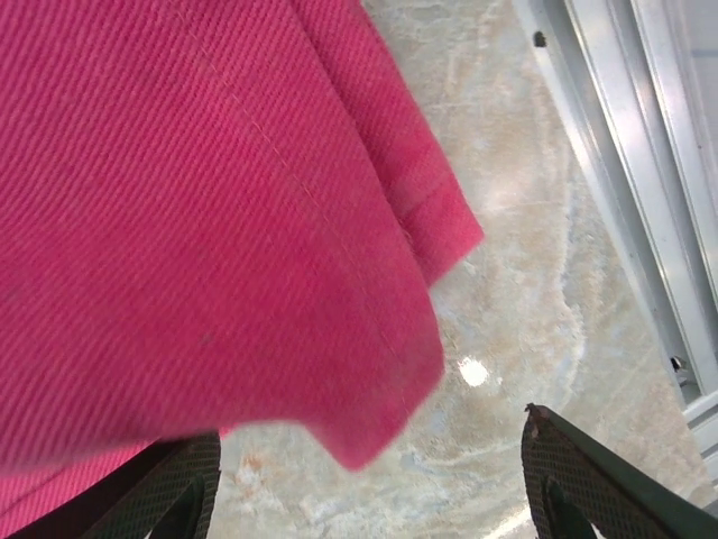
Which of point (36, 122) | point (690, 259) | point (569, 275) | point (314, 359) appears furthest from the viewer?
point (690, 259)

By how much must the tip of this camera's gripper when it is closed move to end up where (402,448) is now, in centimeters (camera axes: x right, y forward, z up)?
(1.1, 4.7, -2.3)

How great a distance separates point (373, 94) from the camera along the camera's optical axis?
0.295ft

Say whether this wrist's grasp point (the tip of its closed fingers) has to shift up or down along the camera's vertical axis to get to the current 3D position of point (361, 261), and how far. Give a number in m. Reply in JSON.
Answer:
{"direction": "up", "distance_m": 0.037}

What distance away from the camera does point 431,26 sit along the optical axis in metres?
0.090

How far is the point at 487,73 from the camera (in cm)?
9.7

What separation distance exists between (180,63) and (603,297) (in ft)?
0.419

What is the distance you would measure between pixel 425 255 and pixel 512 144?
3.4 centimetres

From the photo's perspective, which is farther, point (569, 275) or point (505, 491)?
point (505, 491)

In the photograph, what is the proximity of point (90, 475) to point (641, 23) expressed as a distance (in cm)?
17.8

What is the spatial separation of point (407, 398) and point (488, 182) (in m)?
0.061

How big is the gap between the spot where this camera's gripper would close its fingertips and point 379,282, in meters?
0.033

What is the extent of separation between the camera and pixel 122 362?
0.086m

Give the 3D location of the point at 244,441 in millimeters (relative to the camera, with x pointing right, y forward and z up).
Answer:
(-35, 127, -49)

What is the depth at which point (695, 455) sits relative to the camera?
186mm

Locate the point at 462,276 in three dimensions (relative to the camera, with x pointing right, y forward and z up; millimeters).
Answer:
(27, 119, -2)

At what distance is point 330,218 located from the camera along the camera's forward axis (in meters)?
0.093

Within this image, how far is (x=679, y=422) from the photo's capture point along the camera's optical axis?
0.567ft

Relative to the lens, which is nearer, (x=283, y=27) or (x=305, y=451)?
(x=283, y=27)

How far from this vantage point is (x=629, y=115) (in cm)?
12.5

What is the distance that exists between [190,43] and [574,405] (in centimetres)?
15.6

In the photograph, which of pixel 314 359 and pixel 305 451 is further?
pixel 305 451

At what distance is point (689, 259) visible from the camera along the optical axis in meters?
0.153

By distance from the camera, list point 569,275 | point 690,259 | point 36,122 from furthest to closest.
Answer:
point 690,259 > point 569,275 > point 36,122

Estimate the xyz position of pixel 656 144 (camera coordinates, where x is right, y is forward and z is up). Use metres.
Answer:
(0.088, 0.131, 0.038)

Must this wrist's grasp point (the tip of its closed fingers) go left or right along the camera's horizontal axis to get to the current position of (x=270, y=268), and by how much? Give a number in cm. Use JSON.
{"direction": "left", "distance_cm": 2.1}
